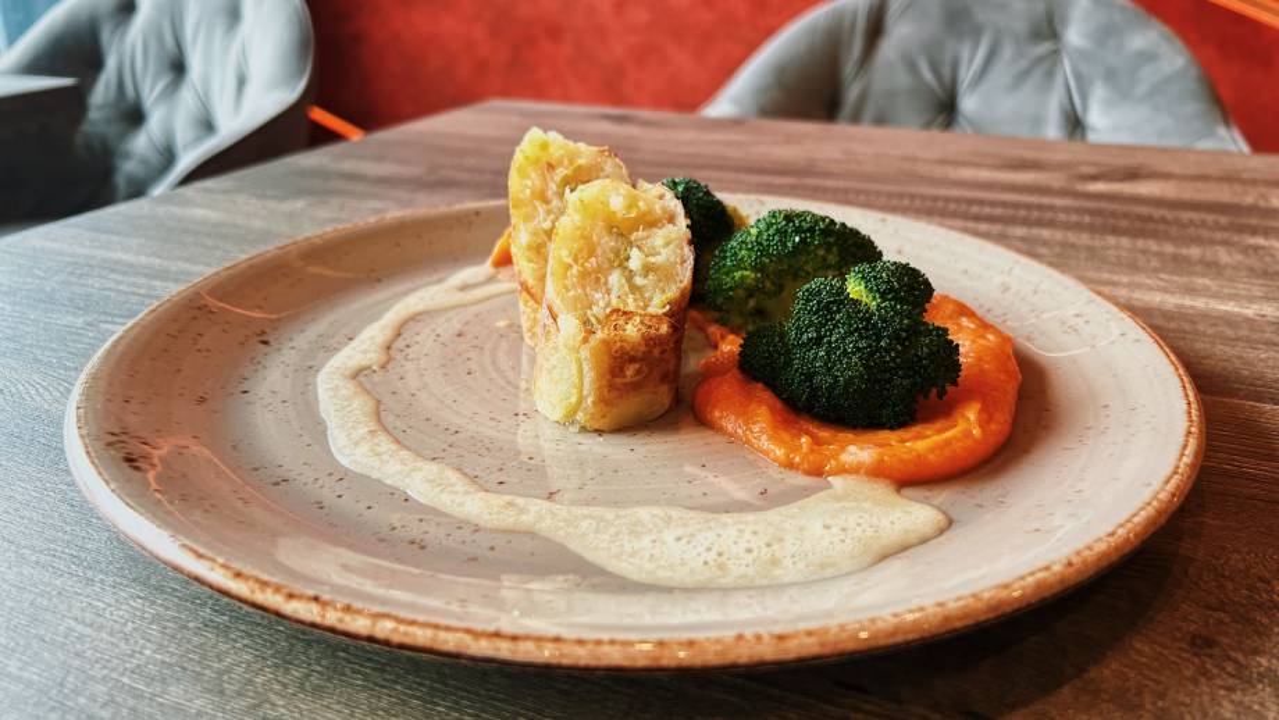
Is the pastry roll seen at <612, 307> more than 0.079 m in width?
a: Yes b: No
b
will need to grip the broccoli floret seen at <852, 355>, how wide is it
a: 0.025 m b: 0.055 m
b
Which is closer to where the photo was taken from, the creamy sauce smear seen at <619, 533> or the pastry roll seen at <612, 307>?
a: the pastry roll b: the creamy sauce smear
b
